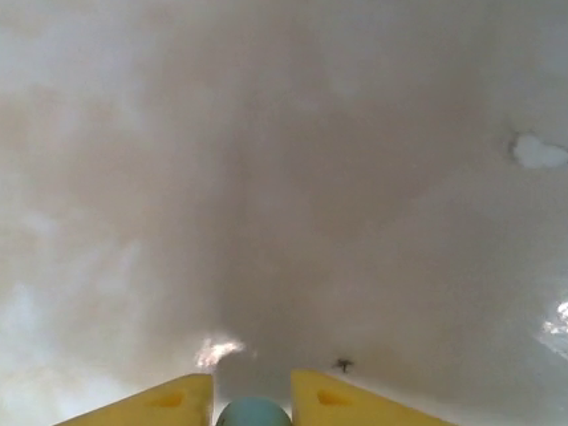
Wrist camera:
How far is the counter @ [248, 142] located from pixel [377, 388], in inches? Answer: 2.1 in
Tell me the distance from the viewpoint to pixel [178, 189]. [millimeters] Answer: 100 mm
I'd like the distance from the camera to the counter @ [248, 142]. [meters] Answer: 0.094 m
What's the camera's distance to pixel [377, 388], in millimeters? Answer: 102 mm
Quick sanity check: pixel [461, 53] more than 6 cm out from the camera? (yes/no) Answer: Yes
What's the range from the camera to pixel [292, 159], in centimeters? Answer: 9.4 cm
